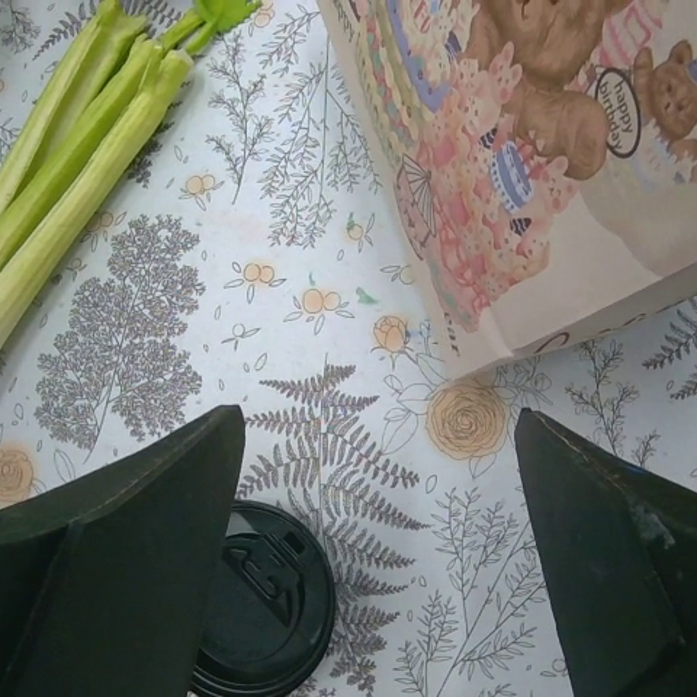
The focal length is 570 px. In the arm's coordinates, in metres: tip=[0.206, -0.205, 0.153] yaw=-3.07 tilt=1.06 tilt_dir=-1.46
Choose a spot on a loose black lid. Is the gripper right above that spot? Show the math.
Loose black lid: pixel (263, 596)
Where the gripper would land: (402, 439)
Gap right in the picture ≈ -0.065 m
Gap up in the picture ≈ -0.074 m
Picture right, in the arm's axes = (cos(yaw), sin(yaw)) = (cos(-3.07), sin(-3.07)) = (-0.997, -0.072)
Picture up, in the arm's axes = (-sin(yaw), cos(yaw)) = (0.072, -0.997)
Move = gap right × picture right + gap up × picture up = -0.065 × (-0.997, -0.072) + (-0.074) × (0.072, -0.997) = (0.059, 0.078) m
Goal = tip + move = (0.206, -0.205) + (0.059, 0.078) = (0.265, -0.127) m
Distance to move = √(0.059² + 0.078²) = 0.098 m
Lined up (within 0.02 m)? 0.098 ≥ 0.02, so no
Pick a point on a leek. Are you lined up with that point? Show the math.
Leek: pixel (50, 218)
Where the gripper would land: (402, 439)
Gap right in the picture ≈ -0.178 m
Gap up in the picture ≈ 0.110 m
Picture right, in the arm's axes = (cos(yaw), sin(yaw)) = (cos(-3.07), sin(-3.07)) = (-0.997, -0.072)
Picture up, in the arm's axes = (-sin(yaw), cos(yaw)) = (0.072, -0.997)
Move = gap right × picture right + gap up × picture up = -0.178 × (-0.997, -0.072) + 0.110 × (0.072, -0.997) = (0.185, -0.097) m
Goal = tip + move = (0.206, -0.205) + (0.185, -0.097) = (0.391, -0.302) m
Distance to move = √(0.185² + (-0.097)²) = 0.209 m
Lined up (within 0.02 m)? 0.209 ≥ 0.02, so no
